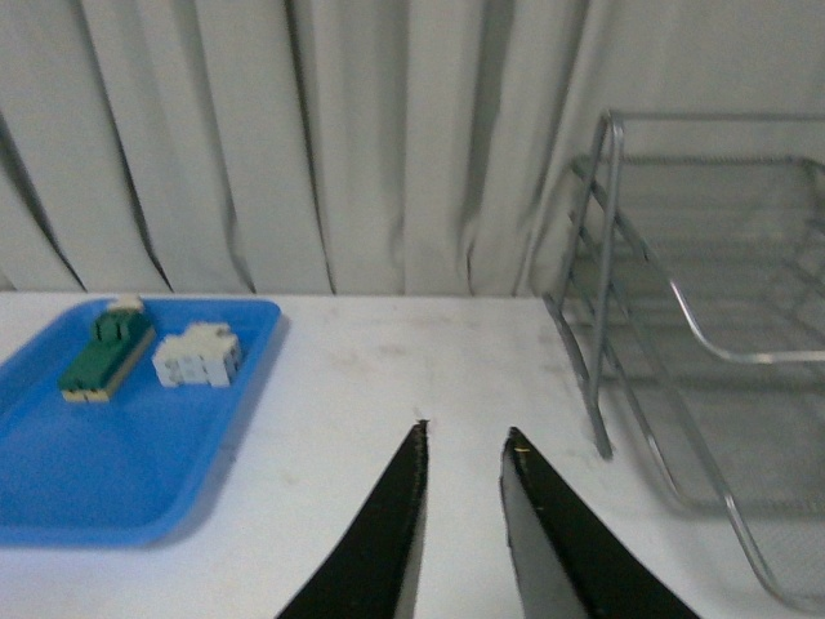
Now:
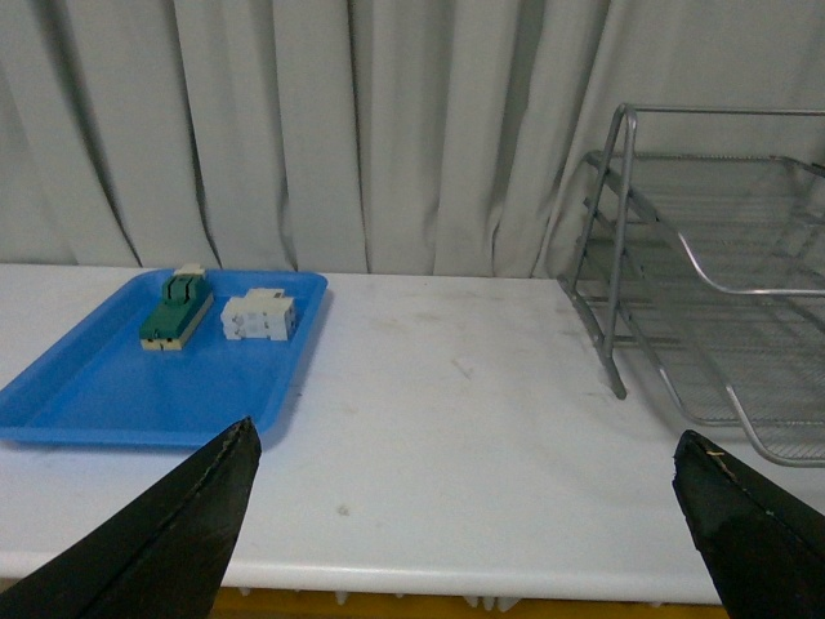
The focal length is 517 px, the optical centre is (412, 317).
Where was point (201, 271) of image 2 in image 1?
[138, 304]
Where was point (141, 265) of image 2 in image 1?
[85, 289]
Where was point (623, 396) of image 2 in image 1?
[608, 455]
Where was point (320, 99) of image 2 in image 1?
[259, 107]
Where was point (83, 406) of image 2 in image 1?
out of view
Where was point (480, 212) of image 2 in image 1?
[451, 228]
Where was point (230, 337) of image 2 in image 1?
[165, 383]
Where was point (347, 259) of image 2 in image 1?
[308, 280]
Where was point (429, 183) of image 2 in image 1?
[393, 197]
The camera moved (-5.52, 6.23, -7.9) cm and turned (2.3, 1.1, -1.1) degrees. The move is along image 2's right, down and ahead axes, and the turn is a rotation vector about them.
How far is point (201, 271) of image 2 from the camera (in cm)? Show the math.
Same point in image 1: (138, 304)
Lens distortion: small
Corrected for the turn = (138, 304) rotated by (-2.3, -1.1, 1.1) degrees = (125, 319)
Parallax in x = 125 - 201 = -76 px
Pixels from centre = 125 - 412 = -287 px
Depth = (focal length * move right - pixels from centre * move ahead) / parallax = (517 * (-5.52) - (-287) * (-7.9)) / (-76) = (-2853.84 - 2267.3) / (-76) = -5121.14 / (-76) = 67.4 cm
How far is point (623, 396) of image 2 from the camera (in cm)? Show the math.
Same point in image 1: (608, 455)
Lens distortion: small
Corrected for the turn = (608, 455) rotated by (-2.3, -1.1, 1.1) degrees = (596, 480)
Parallax in y = 480 - 396 = 84 px
Pixels from centre = 480 - 317 = 163 px
Depth = (focal length * move down - pixels from centre * move ahead) / parallax = (517 * 6.23 - 163 * (-7.9)) / 84 = (3220.91 - (-1287.7)) / 84 = 4508.61 / 84 = 53.7 cm
